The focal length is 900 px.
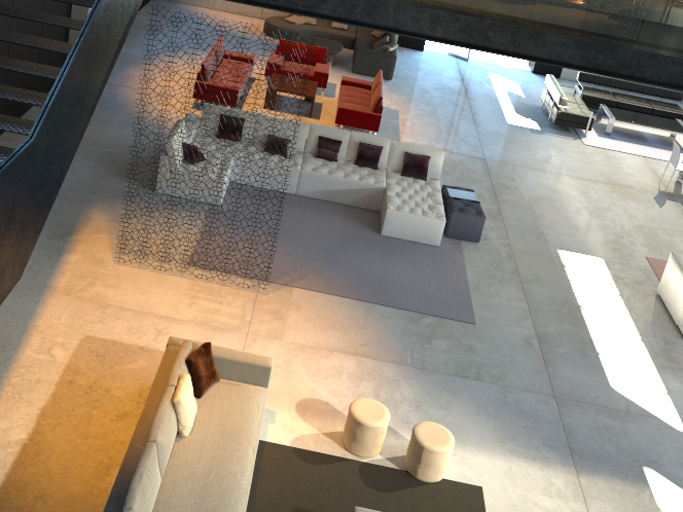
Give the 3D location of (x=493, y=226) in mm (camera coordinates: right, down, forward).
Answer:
(2326, -465, 14147)

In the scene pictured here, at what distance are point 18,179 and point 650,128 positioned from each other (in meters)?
15.7

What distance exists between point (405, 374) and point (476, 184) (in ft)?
19.5

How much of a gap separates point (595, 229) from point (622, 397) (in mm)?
4522

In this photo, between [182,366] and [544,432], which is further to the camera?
[544,432]

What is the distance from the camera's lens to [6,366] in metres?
9.05

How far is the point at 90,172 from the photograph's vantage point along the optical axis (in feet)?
42.5

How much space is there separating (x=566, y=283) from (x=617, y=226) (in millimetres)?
2659

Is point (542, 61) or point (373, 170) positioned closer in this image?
point (542, 61)

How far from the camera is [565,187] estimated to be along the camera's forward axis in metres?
16.2

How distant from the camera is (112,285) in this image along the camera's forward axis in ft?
34.8

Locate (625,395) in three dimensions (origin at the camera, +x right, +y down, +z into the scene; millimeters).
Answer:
(3224, 1534, 10915)

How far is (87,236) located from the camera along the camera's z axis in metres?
11.4

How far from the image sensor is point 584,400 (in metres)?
10.7

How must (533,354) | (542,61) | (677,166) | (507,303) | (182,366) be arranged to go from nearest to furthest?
(182,366), (542,61), (533,354), (507,303), (677,166)

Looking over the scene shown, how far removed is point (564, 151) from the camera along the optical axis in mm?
17860

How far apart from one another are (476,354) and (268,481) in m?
3.45

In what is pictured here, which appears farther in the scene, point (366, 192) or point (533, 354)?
point (366, 192)

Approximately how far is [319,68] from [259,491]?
36.4 feet

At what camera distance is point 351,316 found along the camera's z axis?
1113 centimetres

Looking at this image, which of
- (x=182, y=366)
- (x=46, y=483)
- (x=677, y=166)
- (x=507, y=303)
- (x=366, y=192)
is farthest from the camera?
(x=677, y=166)

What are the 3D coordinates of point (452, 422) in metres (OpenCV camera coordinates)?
(1.12, 1.66, 9.81)

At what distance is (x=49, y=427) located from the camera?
8.48 m
